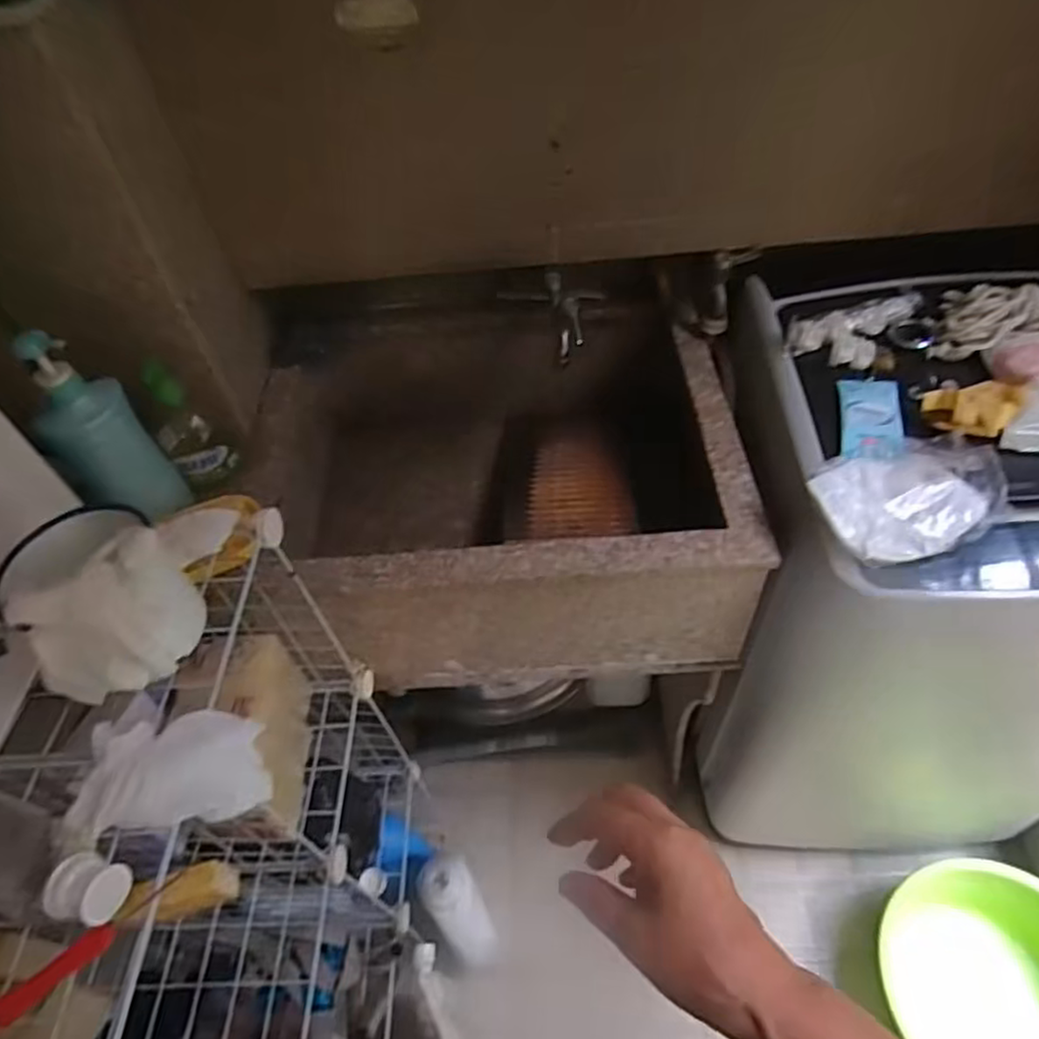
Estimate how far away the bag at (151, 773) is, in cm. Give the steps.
Edge pixels: (60, 822), (272, 780)
True span ≈ 14.9 cm
Apparent span = √((272 - 60)² + (822 - 780)²) = 216 px
Focal length ≈ 690 px
Distance from the camera = focal length × true span / apparent span = 690 × 14.9 / 216 = 47.6 cm
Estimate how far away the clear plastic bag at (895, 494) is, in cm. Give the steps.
Edge pixels: (827, 521), (1004, 473)
True span ≈ 17.3 cm
Apparent span = √((1004 - 827)² + (521 - 473)²) = 183 px
Distance from the camera = focal length × true span / apparent span = 690 × 17.3 / 183 = 65.2 cm
